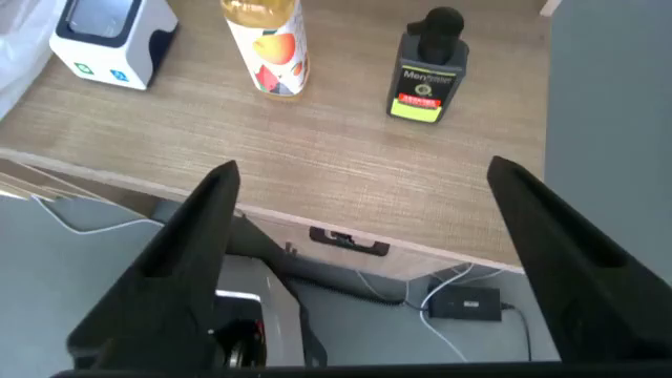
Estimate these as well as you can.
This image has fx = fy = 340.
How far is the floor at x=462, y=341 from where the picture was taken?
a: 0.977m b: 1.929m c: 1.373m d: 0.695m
a: 0.977m

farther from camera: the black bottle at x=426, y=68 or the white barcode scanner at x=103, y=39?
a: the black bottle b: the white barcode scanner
b: the white barcode scanner

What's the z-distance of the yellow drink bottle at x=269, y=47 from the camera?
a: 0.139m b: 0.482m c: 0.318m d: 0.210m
c: 0.318m

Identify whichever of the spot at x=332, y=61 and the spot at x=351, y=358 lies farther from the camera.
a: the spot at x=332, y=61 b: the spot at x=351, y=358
b: the spot at x=351, y=358

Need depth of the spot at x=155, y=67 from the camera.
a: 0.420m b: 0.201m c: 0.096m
a: 0.420m

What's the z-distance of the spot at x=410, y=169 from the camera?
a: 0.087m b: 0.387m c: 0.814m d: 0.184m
b: 0.387m

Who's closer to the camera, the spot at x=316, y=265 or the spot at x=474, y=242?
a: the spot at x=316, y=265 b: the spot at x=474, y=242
b: the spot at x=474, y=242

